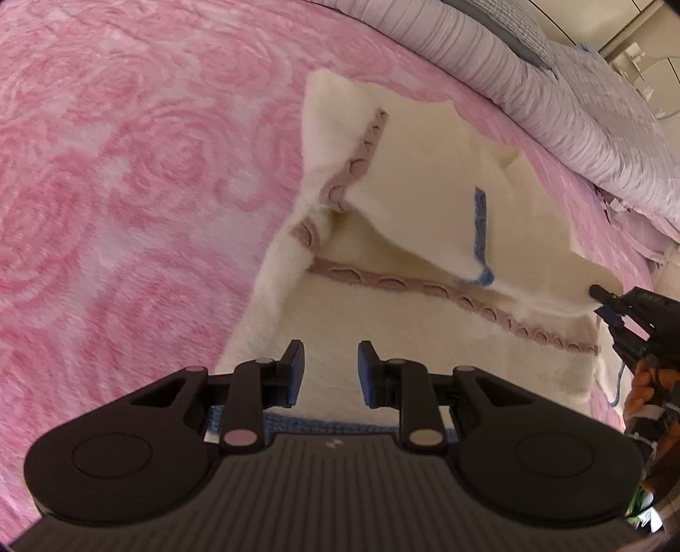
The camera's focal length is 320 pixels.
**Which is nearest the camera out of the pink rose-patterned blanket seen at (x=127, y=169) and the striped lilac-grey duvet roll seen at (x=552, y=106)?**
the pink rose-patterned blanket

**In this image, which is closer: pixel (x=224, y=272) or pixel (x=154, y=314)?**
pixel (x=154, y=314)

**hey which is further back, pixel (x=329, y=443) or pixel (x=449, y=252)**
pixel (x=449, y=252)

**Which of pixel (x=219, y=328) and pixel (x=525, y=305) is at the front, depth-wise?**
pixel (x=219, y=328)

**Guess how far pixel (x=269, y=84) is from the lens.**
about 9.7 in

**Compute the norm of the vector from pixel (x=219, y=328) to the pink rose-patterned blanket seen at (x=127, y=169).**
about 4.8 in

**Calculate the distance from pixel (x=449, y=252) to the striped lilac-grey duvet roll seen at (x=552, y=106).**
about 16.5 in

